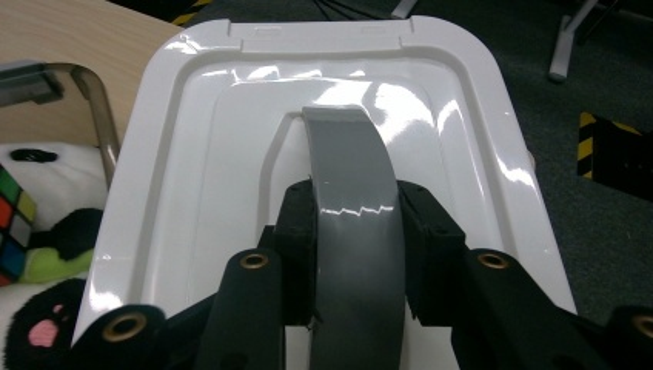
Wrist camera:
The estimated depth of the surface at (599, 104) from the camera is 142 cm.
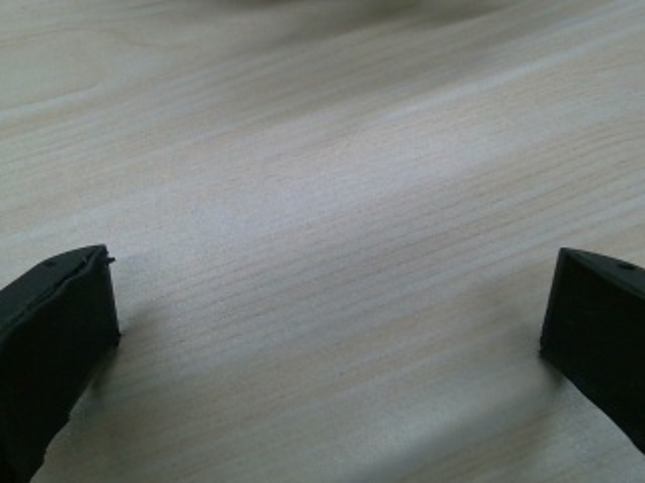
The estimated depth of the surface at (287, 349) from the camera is 10 cm.
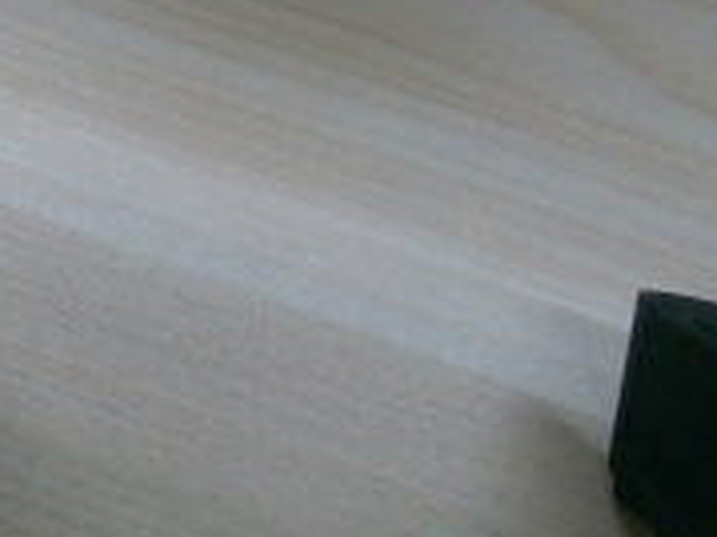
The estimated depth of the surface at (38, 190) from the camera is 11 cm.
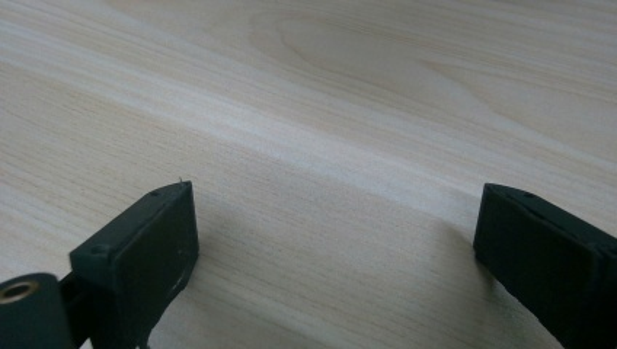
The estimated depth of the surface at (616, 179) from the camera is 11 cm.
